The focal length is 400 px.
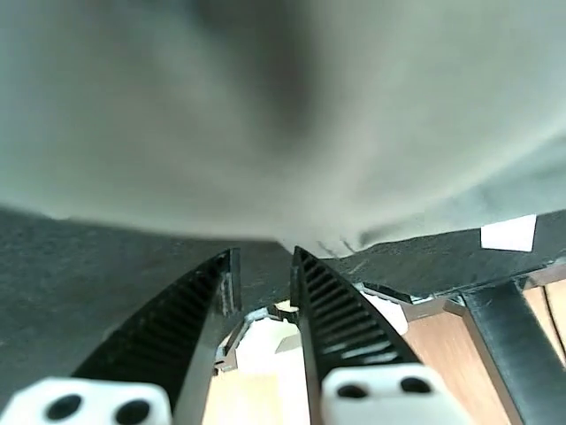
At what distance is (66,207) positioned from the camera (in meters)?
0.143

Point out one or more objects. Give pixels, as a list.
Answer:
- grey shirt (284, 115)

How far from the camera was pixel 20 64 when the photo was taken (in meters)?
0.104

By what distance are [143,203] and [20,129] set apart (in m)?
0.045

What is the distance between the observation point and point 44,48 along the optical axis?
0.103 meters

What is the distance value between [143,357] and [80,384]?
14mm

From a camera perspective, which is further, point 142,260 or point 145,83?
point 142,260

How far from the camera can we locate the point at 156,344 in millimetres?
89

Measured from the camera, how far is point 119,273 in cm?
17.5

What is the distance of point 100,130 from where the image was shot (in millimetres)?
124

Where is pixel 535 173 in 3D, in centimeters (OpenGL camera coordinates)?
(11.2, 1.5, -17.3)

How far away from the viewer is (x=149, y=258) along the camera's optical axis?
171 mm

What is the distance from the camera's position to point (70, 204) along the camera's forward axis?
0.468 ft

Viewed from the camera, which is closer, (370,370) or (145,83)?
(370,370)

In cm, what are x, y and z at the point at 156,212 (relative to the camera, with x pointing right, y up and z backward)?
(-4.4, -0.2, -15.4)

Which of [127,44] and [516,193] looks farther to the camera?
[516,193]
